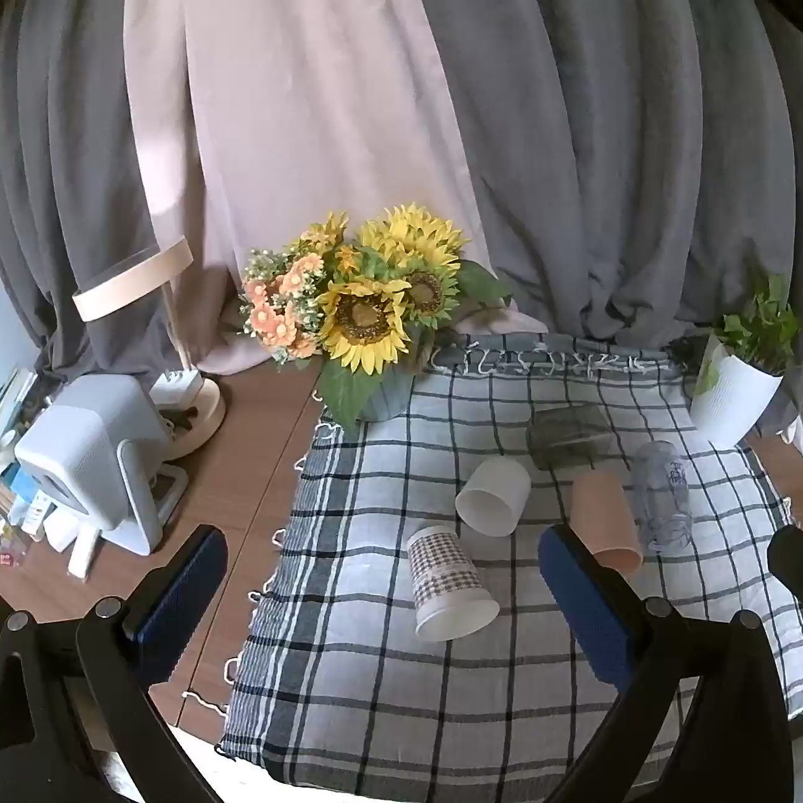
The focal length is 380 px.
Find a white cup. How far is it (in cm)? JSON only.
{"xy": [493, 498], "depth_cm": 34.7}
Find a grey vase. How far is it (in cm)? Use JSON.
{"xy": [390, 395], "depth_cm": 49.7}
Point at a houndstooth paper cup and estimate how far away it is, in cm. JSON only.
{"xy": [449, 584], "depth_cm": 28.3}
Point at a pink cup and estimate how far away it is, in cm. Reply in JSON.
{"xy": [609, 522], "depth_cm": 30.0}
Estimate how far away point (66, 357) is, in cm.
69.1
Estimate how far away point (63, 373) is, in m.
0.726
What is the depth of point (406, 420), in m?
0.526
